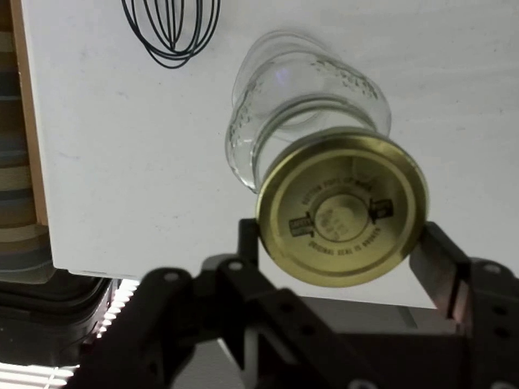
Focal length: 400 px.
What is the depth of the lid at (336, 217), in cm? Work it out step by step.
Real size ≈ 6.4 cm
Edges: (308, 282), (375, 133)
Size in the image = √((375 - 308)² + (282 - 133)²) = 163 px
Depth = focal length × real size / size in the image = 400 × 6.4 / 163 = 15.7 cm
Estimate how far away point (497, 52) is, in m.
0.318
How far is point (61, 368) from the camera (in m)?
0.789
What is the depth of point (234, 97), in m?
0.323
